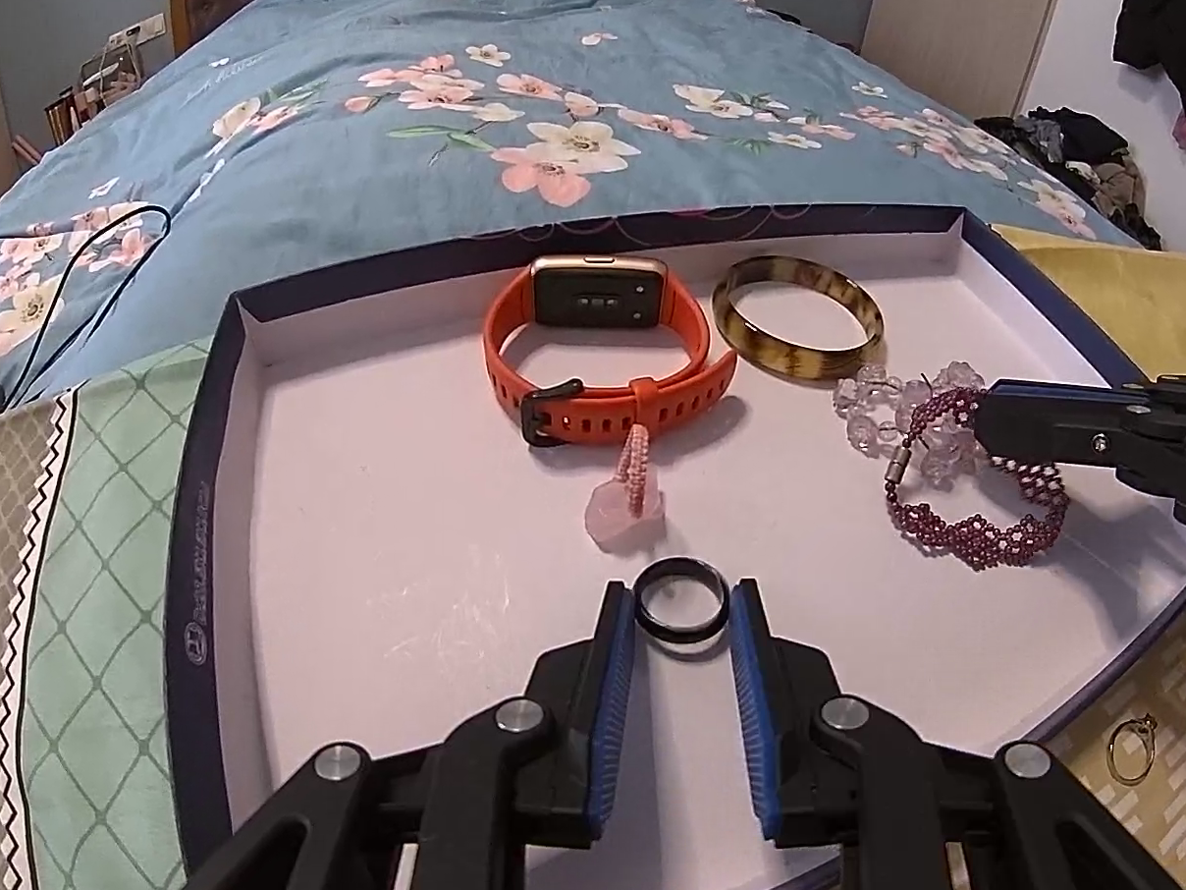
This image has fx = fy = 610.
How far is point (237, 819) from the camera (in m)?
0.073
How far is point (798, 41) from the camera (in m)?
0.975
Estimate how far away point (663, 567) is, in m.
0.140
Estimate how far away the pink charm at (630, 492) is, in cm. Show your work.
Physical span ≈ 1.6 cm
Opposite edges: (609, 479), (663, 512)
Apparent span = sqrt((663 - 609)^2 + (512 - 479)^2) = 63 px
Depth = focal length * physical span / apparent span = 610 * 1.6 / 63 = 15.5 cm
